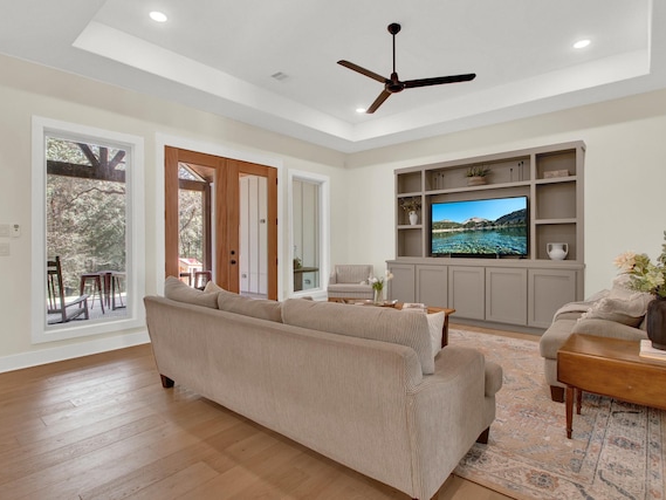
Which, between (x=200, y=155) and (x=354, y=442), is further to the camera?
(x=200, y=155)

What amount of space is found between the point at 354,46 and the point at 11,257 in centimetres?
395

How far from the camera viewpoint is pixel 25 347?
3.72 metres

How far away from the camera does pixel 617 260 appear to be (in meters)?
2.21

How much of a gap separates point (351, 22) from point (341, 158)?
3711 millimetres

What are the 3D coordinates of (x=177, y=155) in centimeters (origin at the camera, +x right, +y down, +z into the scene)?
(-196, -120, 479)

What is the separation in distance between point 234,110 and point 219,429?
3993 millimetres

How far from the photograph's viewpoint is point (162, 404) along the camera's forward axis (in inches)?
109

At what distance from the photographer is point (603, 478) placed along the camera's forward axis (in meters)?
1.78

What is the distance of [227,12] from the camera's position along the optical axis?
3.38m

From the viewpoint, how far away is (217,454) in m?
2.10

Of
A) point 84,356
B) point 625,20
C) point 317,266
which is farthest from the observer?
point 317,266

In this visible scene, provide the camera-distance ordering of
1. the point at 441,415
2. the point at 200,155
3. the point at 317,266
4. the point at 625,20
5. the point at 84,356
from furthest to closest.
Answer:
1. the point at 317,266
2. the point at 200,155
3. the point at 84,356
4. the point at 625,20
5. the point at 441,415

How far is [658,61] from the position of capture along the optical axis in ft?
11.6

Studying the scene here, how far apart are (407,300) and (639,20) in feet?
13.7

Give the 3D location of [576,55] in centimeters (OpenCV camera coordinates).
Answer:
(270, -215, 406)

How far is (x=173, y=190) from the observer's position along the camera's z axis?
4749mm

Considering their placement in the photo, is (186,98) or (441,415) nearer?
(441,415)

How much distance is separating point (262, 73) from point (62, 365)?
3.81m

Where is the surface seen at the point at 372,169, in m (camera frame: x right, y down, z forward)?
(0.74, -1.50, 6.92)

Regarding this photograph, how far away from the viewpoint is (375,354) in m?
1.56

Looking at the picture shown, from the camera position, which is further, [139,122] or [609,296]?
[139,122]

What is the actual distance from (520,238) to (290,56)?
12.2 feet
